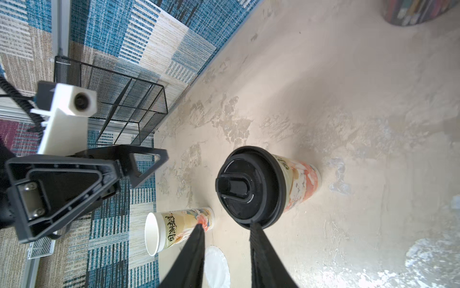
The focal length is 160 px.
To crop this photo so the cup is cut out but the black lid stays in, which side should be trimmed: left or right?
Left.

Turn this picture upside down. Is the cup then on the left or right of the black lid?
Right.

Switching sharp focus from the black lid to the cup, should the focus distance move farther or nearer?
Farther.

